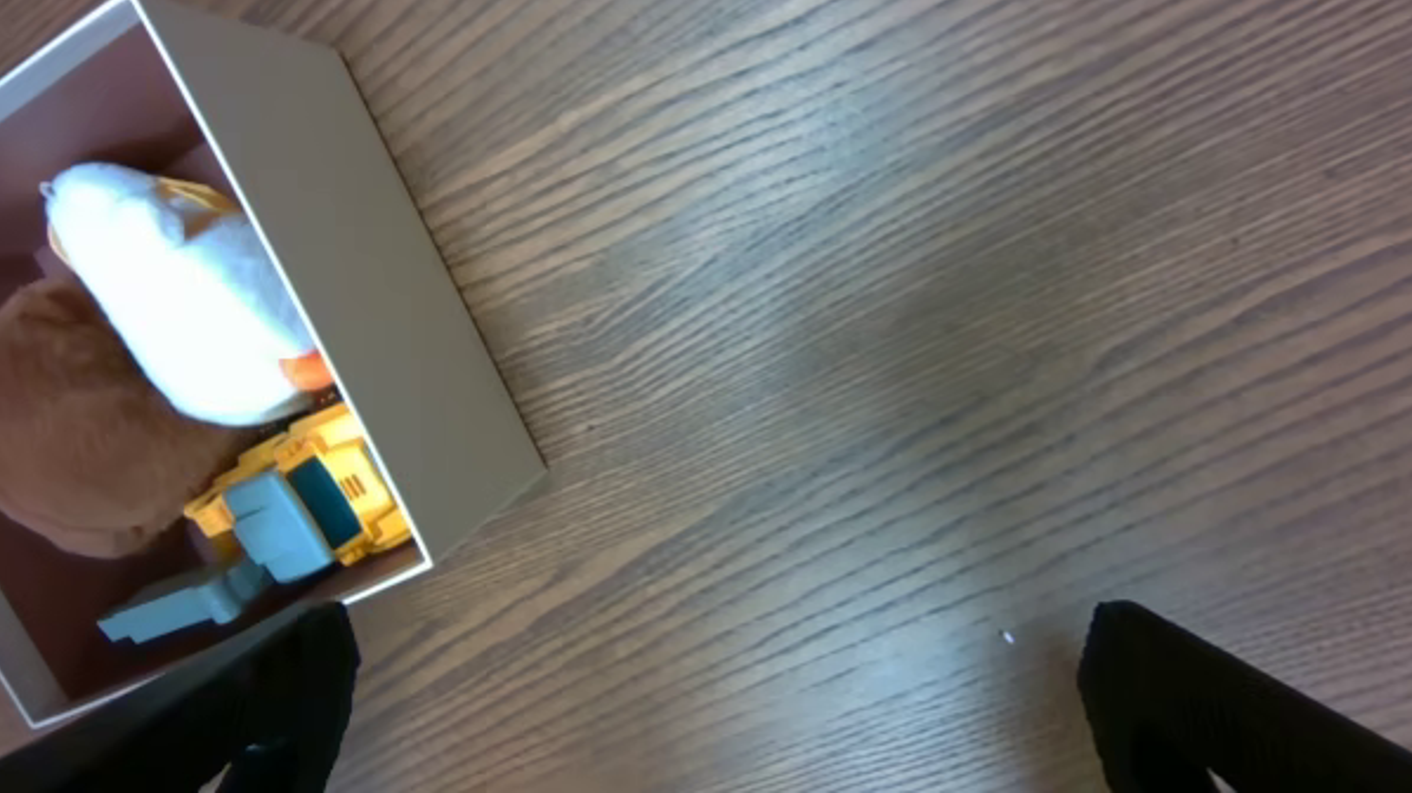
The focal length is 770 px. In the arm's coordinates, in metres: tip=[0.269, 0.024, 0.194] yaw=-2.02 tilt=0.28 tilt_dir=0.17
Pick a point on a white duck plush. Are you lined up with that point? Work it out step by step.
White duck plush: at (154, 237)
Going straight down, the gripper lands at: (799, 351)
Gap right in the picture ≈ -0.218 m
Gap up in the picture ≈ 0.044 m
Picture right, in the arm's axes = (cos(yaw), sin(yaw)) = (cos(-2.02), sin(-2.02)) = (-0.434, -0.901)
Picture up, in the arm's axes = (-sin(yaw), cos(yaw)) = (0.901, -0.434)
Move = gap right * picture right + gap up * picture up = -0.218 * (-0.434, -0.901) + 0.044 * (0.901, -0.434) = (0.134, 0.177) m
New position = tip + move = (0.269, 0.024) + (0.134, 0.177) = (0.403, 0.201) m
Distance to move = sqrt(0.134^2 + 0.177^2) = 0.222 m
Lined up (within 0.02 m)? 0.222 >= 0.02, so no
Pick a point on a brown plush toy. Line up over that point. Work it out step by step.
Brown plush toy: at (86, 459)
Going straight down, the gripper lands at: (799, 351)
Gap right in the picture ≈ -0.250 m
Gap up in the picture ≈ -0.035 m
Picture right, in the arm's axes = (cos(yaw), sin(yaw)) = (cos(-2.02), sin(-2.02)) = (-0.434, -0.901)
Picture up, in the arm's axes = (-sin(yaw), cos(yaw)) = (0.901, -0.434)
Move = gap right * picture right + gap up * picture up = -0.250 * (-0.434, -0.901) + (-0.035) * (0.901, -0.434) = (0.077, 0.240) m
New position = tip + move = (0.269, 0.024) + (0.077, 0.240) = (0.346, 0.264) m
Distance to move = sqrt(0.077^2 + 0.240^2) = 0.252 m
Lined up before moving (within 0.02 m)? 0.252 >= 0.02, so no
